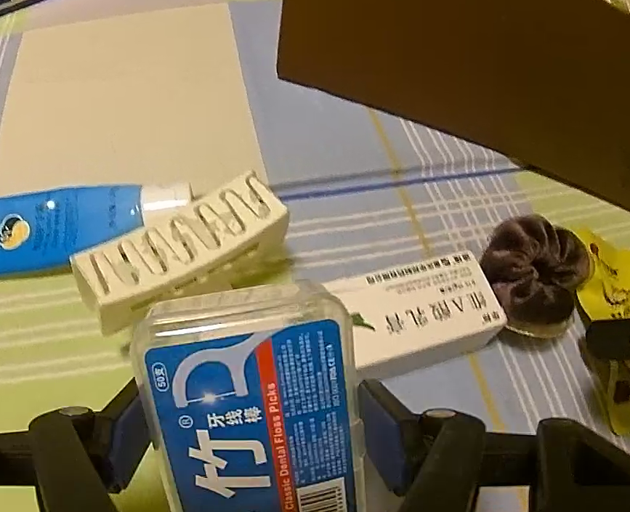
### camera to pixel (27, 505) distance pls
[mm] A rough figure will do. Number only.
177

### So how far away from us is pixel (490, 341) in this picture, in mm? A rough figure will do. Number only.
247

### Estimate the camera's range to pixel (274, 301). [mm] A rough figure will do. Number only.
133

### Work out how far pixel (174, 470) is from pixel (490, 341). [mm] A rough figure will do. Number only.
169

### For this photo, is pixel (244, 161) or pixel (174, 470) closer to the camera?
pixel (174, 470)

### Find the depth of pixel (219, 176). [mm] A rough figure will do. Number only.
274

